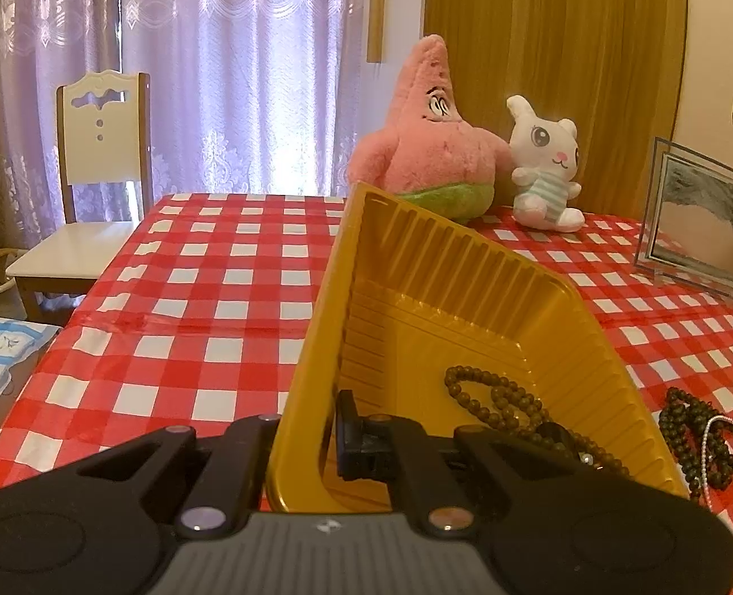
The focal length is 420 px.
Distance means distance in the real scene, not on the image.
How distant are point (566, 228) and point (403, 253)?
0.343m

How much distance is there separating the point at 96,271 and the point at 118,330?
91.3 centimetres

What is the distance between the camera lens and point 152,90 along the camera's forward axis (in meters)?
1.162

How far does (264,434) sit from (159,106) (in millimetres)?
1451

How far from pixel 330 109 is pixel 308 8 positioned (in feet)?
1.172

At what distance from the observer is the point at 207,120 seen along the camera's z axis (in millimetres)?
1261

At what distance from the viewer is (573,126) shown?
0.560 metres

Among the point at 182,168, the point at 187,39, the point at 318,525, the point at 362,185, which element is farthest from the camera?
the point at 182,168

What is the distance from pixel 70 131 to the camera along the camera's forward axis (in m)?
1.115

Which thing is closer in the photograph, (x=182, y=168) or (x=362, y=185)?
(x=362, y=185)

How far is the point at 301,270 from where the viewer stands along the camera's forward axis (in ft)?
1.350

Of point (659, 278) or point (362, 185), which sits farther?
point (659, 278)

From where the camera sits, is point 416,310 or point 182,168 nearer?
point 416,310

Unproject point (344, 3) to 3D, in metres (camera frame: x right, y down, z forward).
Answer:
(-0.050, -0.937, 1.113)

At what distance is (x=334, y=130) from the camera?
1.346 metres

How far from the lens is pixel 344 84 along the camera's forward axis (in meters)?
1.265

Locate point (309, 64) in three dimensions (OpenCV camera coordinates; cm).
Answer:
(-17.3, -75.8, 122.3)

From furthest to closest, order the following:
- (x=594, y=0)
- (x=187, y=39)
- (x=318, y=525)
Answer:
(x=187, y=39), (x=594, y=0), (x=318, y=525)

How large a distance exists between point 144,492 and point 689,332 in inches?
20.53

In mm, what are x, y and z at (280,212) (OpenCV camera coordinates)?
(-111, -111, 537)

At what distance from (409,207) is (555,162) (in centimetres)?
32.5

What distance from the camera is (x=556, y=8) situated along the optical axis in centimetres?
47.7

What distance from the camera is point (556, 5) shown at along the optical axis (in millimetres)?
474
